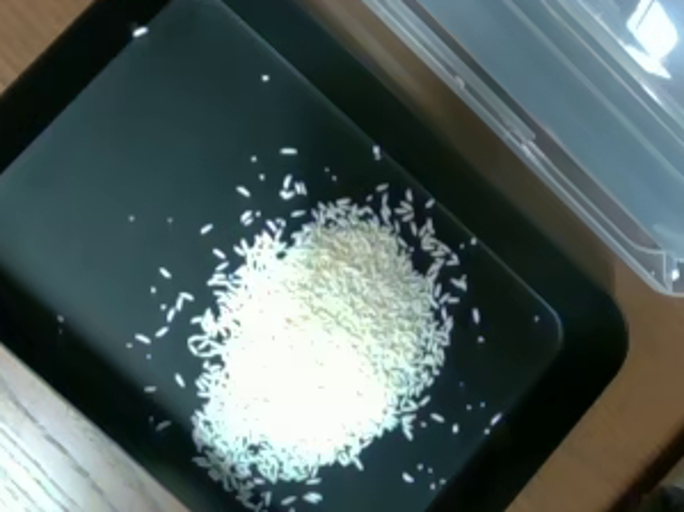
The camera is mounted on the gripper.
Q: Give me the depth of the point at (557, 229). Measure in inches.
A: Maybe 14.7 in.
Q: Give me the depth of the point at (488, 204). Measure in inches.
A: Maybe 14.4 in.
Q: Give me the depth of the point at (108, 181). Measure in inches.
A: Maybe 13.2 in.
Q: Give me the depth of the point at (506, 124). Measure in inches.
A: Maybe 14.6 in.
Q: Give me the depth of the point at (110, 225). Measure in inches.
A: Maybe 13.1 in.
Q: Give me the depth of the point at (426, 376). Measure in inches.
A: Maybe 14.0 in.
